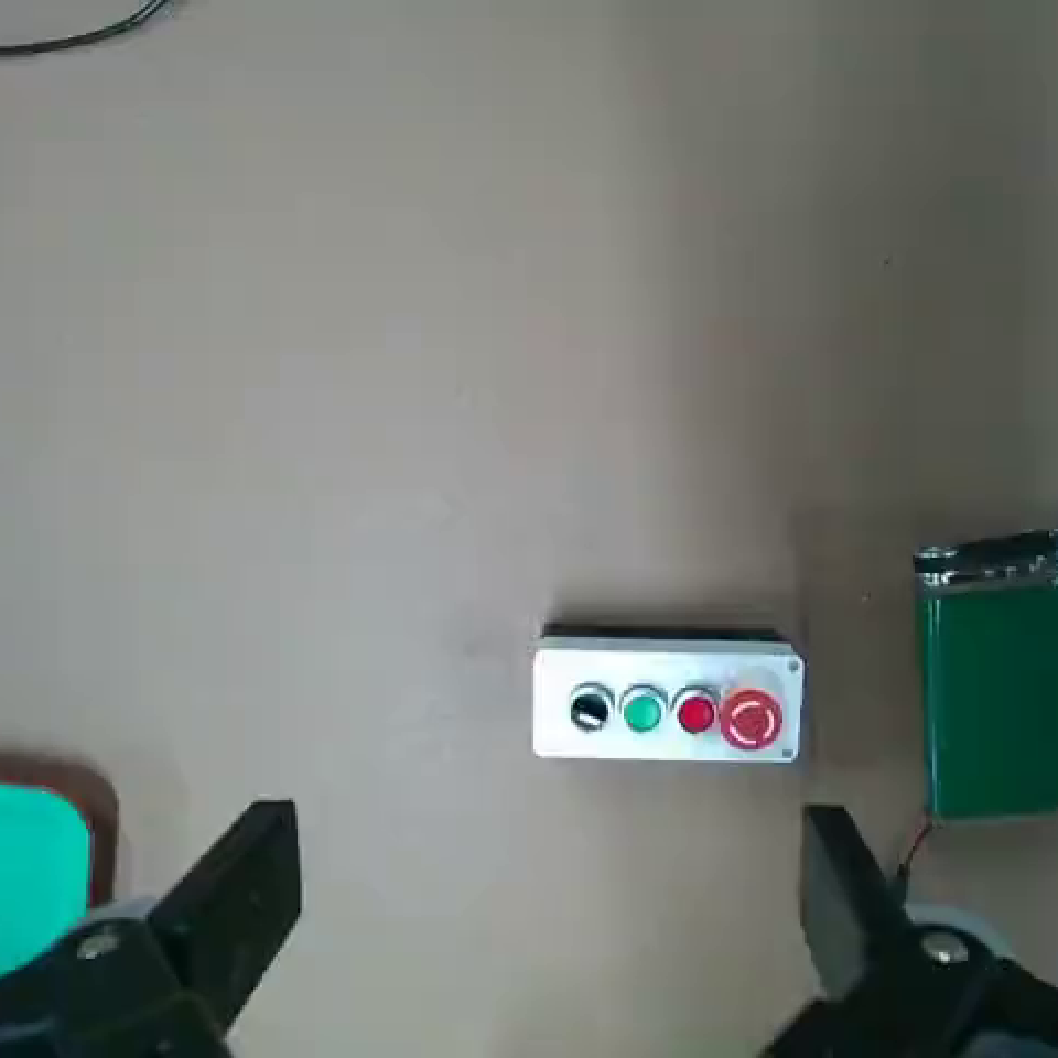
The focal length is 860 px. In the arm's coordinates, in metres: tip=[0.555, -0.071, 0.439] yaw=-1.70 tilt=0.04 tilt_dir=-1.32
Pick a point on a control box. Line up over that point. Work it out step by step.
Control box: at (666, 699)
Where the gripper would land: (578, 542)
Offset right in the image ≈ 0.055 m
Offset up in the image ≈ -0.093 m
Image right, in the arm's axes = (cos(yaw), sin(yaw)) = (cos(-1.70), sin(-1.70)) = (-0.129, -0.992)
Image up, in the arm's axes = (-sin(yaw), cos(yaw)) = (0.992, -0.129)
Move = offset right × image right + offset up × image up = 0.055 × (-0.129, -0.992) + (-0.093) × (0.992, -0.129) = (-0.099, -0.043) m
Target = tip + move = (0.555, -0.071) + (-0.099, -0.043) = (0.456, -0.114) m
Length of the move = √((-0.099)² + (-0.043)²) = 0.108 m
Already lined up (within 0.02 m)? 0.108 ≥ 0.02, so no
